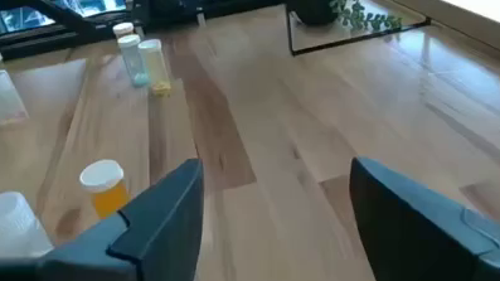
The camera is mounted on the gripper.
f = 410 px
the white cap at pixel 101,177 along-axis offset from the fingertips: 0.134 metres
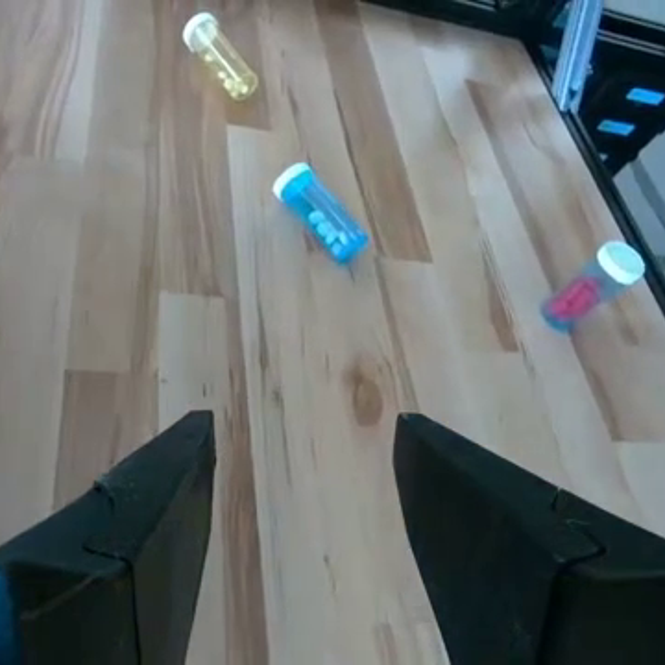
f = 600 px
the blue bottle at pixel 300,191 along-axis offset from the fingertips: 0.277 metres
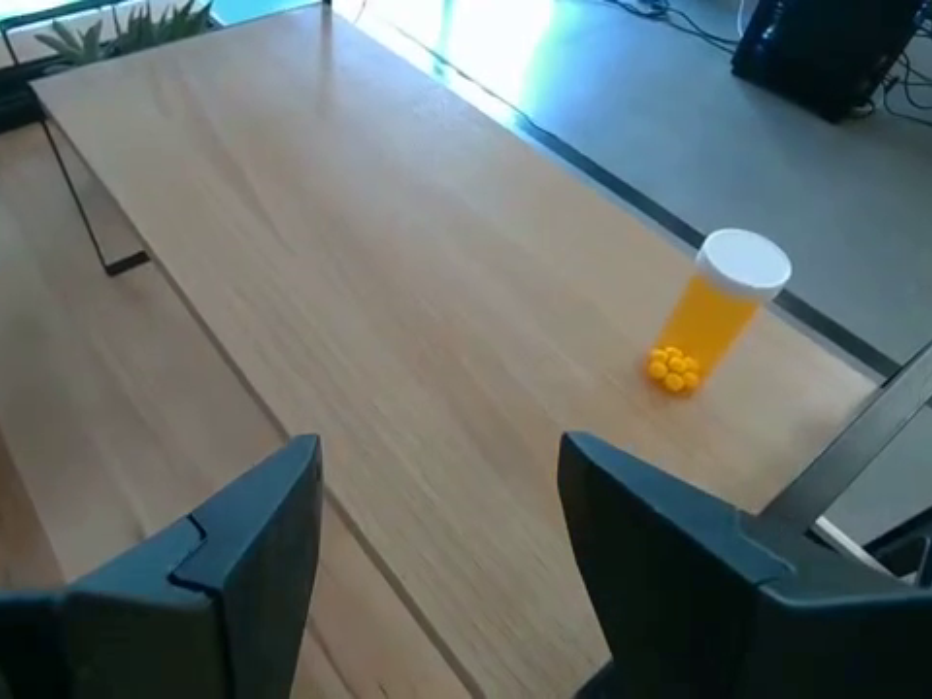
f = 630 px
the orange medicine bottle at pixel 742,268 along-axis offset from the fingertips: 0.092 metres
